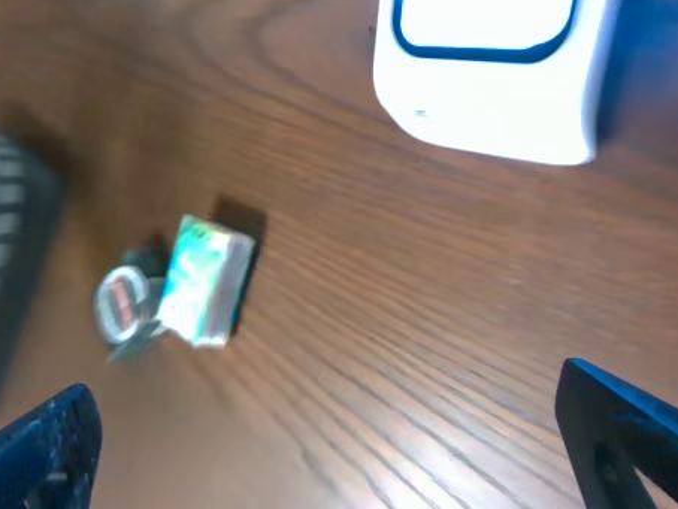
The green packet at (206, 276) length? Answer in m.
close to 0.077 metres

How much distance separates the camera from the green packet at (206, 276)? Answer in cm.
Depth: 30.4 centimetres.

